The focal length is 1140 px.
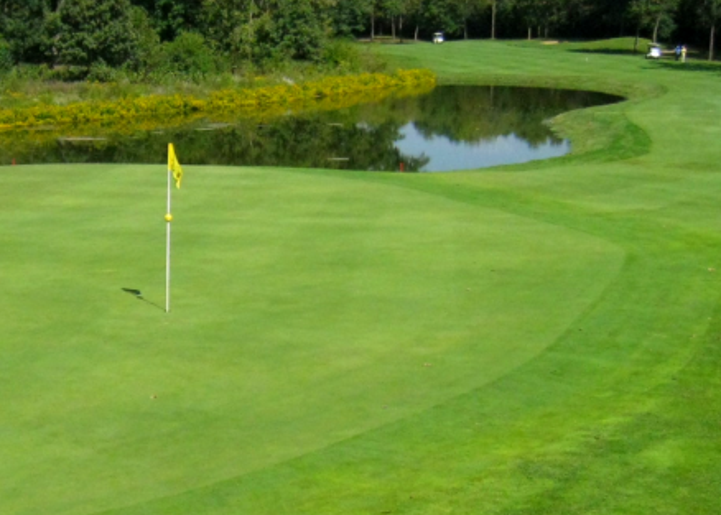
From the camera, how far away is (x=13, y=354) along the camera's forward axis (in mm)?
14785

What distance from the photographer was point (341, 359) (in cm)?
1514

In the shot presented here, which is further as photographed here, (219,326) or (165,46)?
(165,46)

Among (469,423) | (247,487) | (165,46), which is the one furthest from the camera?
(165,46)

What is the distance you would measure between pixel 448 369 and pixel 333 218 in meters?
10.5

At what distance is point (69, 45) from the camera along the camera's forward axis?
223ft

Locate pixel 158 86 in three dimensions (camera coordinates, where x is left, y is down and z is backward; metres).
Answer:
(11.83, -10.03, -66.57)

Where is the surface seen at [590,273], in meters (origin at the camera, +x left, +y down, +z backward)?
(-3.98, 0.31, -20.61)

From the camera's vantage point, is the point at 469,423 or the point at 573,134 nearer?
the point at 469,423

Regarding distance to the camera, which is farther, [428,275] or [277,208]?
[277,208]

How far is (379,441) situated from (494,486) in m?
1.55

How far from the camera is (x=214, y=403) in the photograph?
13.3m

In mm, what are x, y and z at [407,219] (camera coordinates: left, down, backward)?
(-984, -810, -25158)

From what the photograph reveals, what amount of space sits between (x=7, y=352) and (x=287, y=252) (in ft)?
24.3

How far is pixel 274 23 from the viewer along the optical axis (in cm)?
7819

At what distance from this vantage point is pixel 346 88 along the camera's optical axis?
74709 millimetres

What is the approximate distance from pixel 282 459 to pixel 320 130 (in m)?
44.2

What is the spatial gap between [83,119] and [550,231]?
38.8 m

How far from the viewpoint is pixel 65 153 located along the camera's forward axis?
47.6 meters

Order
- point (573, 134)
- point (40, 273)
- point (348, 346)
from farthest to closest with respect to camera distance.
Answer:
point (573, 134)
point (40, 273)
point (348, 346)

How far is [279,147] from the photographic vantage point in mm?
49498

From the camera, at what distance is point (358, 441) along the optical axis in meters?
12.6

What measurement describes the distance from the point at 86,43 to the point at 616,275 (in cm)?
5302
